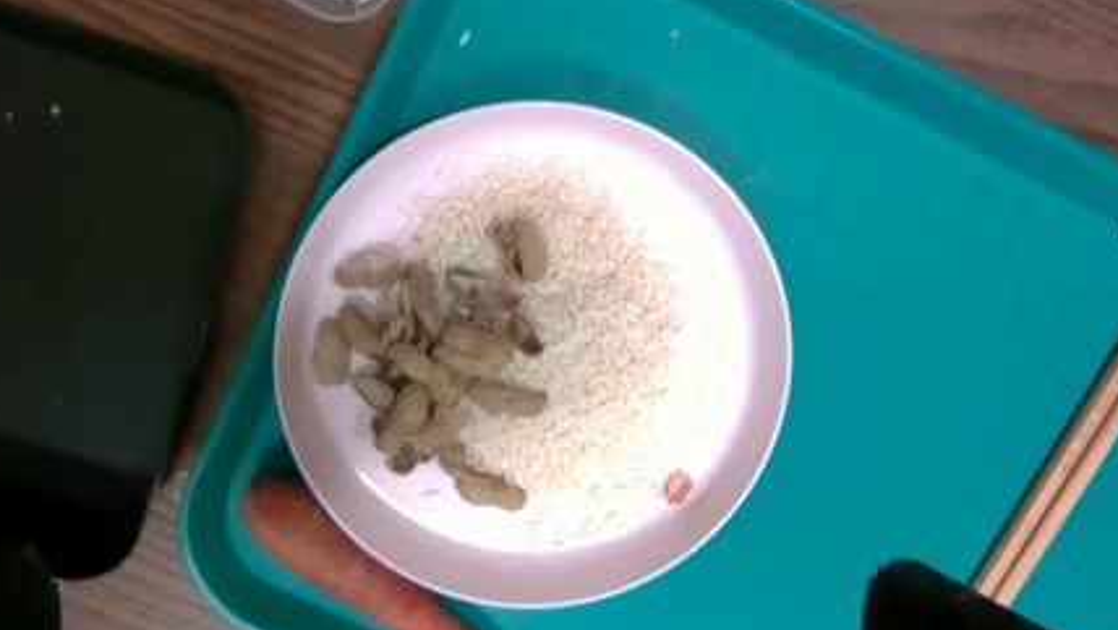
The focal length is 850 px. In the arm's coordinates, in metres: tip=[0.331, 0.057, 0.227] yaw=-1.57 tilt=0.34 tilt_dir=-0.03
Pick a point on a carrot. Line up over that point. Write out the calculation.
Carrot: pixel (299, 537)
Where the gripper would land: (452, 319)
Offset right in the picture ≈ -0.056 m
Offset up in the picture ≈ -0.081 m
Picture right, in the arm's axes = (cos(yaw), sin(yaw)) = (cos(-1.57), sin(-1.57)) = (0.001, -1.000)
Picture up, in the arm's axes = (-sin(yaw), cos(yaw)) = (1.000, 0.001)
Move = offset right · picture right + offset up · picture up = -0.056 · (0.001, -1.000) + (-0.081) · (1.000, 0.001) = (-0.081, 0.056) m
New position = tip + move = (0.331, 0.057) + (-0.081, 0.056) = (0.250, 0.113) m
Distance to move = √((-0.081)² + 0.056²) = 0.098 m
Lined up to begin with (within 0.02 m)? 0.098 ≥ 0.02, so no
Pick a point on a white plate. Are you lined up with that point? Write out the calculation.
White plate: pixel (450, 542)
Where the gripper would land: (452, 319)
Offset right in the picture ≈ 0.000 m
Offset up in the picture ≈ -0.090 m
Picture right, in the arm's axes = (cos(yaw), sin(yaw)) = (cos(-1.57), sin(-1.57)) = (0.001, -1.000)
Picture up, in the arm's axes = (-sin(yaw), cos(yaw)) = (1.000, 0.001)
Move = offset right · picture right + offset up · picture up = 0.000 · (0.001, -1.000) + (-0.090) · (1.000, 0.001) = (-0.090, 0.000) m
New position = tip + move = (0.331, 0.057) + (-0.090, 0.000) = (0.241, 0.057) m
Distance to move = √((-0.090)² + 0.000²) = 0.090 m
Lined up (within 0.02 m)? 0.090 ≥ 0.02, so no
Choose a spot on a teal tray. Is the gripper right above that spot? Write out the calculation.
Teal tray: pixel (978, 247)
Where the gripper would land: (452, 319)
Offset right in the picture ≈ 0.198 m
Offset up in the picture ≈ 0.027 m
Picture right, in the arm's axes = (cos(yaw), sin(yaw)) = (cos(-1.57), sin(-1.57)) = (0.001, -1.000)
Picture up, in the arm's axes = (-sin(yaw), cos(yaw)) = (1.000, 0.001)
Move = offset right · picture right + offset up · picture up = 0.198 · (0.001, -1.000) + 0.027 · (1.000, 0.001) = (0.027, -0.198) m
New position = tip + move = (0.331, 0.057) + (0.027, -0.198) = (0.358, -0.141) m
Distance to move = √(0.027² + (-0.198)²) = 0.200 m
Lined up (within 0.02 m)? 0.200 ≥ 0.02, so no
